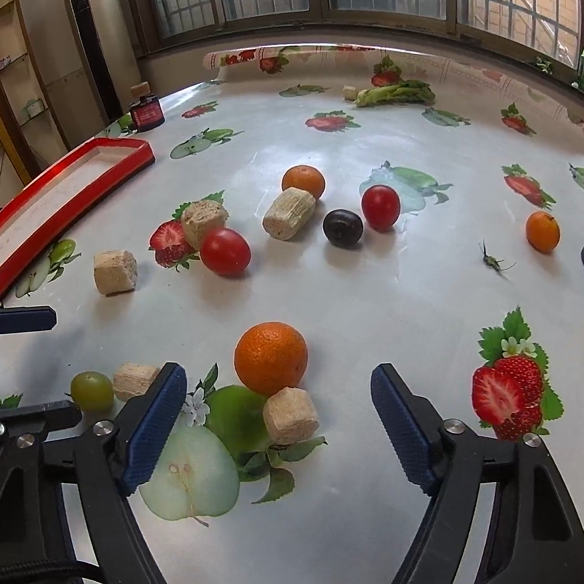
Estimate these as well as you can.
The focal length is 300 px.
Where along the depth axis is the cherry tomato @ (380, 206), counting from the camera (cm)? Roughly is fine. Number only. 20
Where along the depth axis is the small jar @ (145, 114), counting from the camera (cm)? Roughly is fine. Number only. 43
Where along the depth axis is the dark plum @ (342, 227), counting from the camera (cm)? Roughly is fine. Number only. 20
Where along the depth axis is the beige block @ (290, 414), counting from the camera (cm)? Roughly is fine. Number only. 12
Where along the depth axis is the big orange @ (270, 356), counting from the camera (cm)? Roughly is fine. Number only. 13
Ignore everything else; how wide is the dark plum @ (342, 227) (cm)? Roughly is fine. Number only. 3
